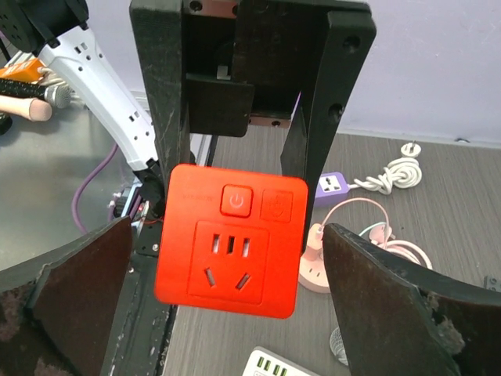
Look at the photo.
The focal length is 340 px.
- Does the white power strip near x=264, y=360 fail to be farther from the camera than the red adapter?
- No
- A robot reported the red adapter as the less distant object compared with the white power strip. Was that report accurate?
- Yes
